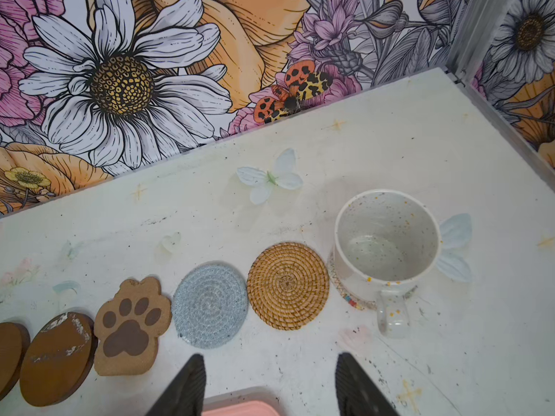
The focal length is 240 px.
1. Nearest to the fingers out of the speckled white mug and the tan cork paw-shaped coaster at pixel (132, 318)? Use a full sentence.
Looking at the speckled white mug and the tan cork paw-shaped coaster at pixel (132, 318), the one closer to the robot's fingers is the speckled white mug.
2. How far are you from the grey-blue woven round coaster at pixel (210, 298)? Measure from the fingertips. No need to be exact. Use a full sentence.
The gap from the gripper tips to the grey-blue woven round coaster at pixel (210, 298) is around 249 millimeters.
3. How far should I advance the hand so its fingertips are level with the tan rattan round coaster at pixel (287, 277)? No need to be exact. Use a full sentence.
In the gripper's forward direction, the gap from the tips to the tan rattan round coaster at pixel (287, 277) measures 196 millimeters.
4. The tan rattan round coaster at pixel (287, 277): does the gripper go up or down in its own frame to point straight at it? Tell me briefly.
The gripper should go down.
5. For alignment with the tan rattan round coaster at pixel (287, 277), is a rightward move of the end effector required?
Yep.
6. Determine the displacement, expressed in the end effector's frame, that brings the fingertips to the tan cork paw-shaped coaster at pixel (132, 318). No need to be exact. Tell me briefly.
Shift 192 millimeters left, 171 millimeters down and 184 millimeters forward.
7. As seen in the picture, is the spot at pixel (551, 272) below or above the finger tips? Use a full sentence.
In the picture, the spot at pixel (551, 272) is above the finger tips.
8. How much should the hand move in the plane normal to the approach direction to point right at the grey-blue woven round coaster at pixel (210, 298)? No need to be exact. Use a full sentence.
It's 83 millimeters left and 141 millimeters down in the gripper's frame.
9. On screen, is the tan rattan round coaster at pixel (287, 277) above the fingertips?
Yep.
